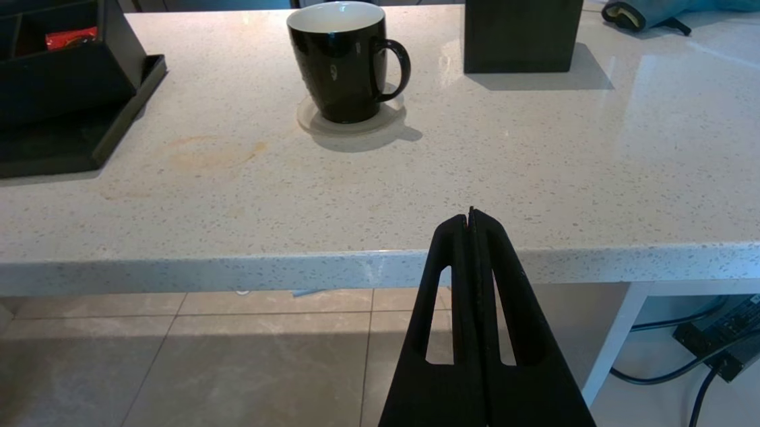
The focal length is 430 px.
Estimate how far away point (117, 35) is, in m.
0.440
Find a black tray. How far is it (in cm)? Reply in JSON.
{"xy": [67, 143], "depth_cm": 40.1}
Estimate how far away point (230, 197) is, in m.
0.344
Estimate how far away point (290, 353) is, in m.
1.192
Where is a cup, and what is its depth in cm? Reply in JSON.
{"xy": [339, 41], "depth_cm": 35.9}
